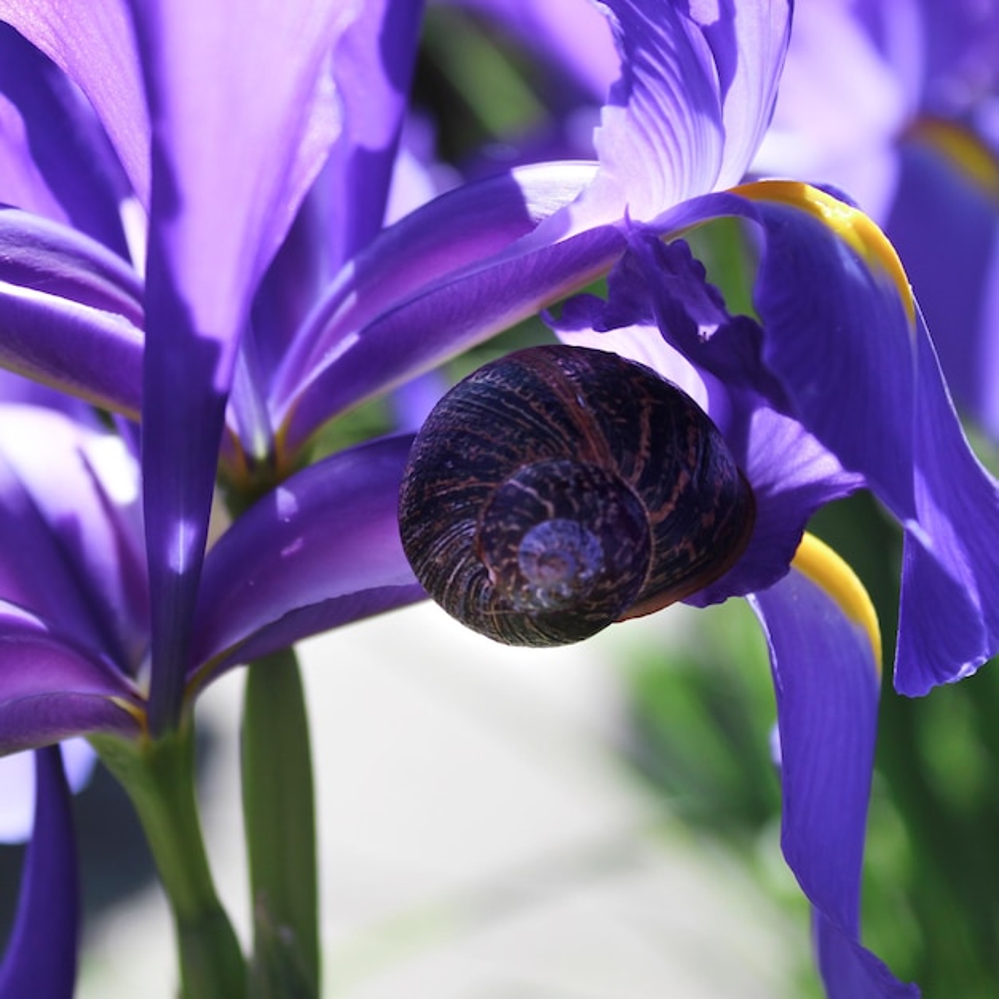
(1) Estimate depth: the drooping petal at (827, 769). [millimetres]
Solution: 185 millimetres or so.
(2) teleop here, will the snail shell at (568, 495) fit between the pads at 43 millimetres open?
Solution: yes
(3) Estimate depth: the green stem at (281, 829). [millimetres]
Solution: It's about 201 millimetres away.
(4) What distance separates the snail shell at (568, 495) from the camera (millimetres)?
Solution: About 166 millimetres from the camera.
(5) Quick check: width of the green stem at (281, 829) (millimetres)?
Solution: I'd say 6 millimetres.
